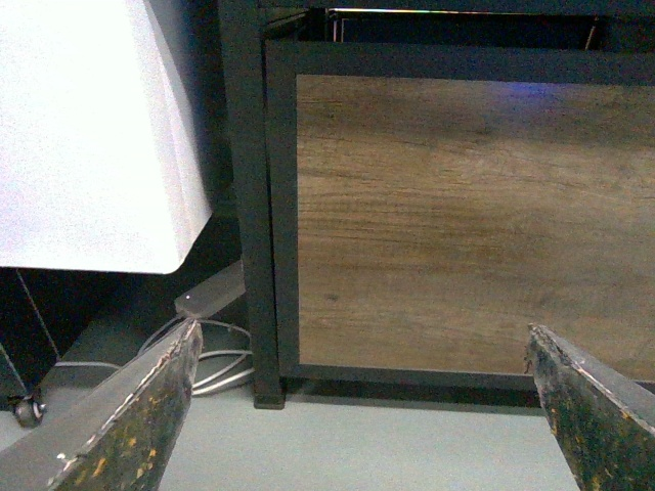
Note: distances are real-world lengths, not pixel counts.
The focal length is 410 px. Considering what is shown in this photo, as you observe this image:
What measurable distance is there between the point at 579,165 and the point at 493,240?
0.110 m

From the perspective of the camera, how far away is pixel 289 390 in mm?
717

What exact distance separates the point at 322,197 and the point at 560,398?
1.171 feet

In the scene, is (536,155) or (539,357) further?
(536,155)

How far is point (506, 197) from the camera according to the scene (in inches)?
16.43

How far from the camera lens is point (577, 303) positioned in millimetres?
491

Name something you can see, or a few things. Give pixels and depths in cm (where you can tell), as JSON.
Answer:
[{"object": "dark frame leg", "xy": [251, 204]}, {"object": "grey floor", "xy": [358, 449], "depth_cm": 62.3}]

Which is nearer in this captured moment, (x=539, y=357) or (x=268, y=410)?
(x=539, y=357)

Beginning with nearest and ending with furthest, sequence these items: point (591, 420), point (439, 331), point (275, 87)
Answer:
point (591, 420)
point (275, 87)
point (439, 331)

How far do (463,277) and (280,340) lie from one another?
0.260m

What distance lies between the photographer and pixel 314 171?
412 millimetres

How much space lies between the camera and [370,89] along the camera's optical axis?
1.204 ft

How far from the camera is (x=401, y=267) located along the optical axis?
47.6cm

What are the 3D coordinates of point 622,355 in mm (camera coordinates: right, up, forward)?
(390, -138, 533)

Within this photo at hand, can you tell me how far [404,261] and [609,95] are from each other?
247 mm

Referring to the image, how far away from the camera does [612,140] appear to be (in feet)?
1.252

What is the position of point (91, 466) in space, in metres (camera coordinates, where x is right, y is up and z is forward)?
(-0.036, -0.033, 0.062)

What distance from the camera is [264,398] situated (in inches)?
26.58
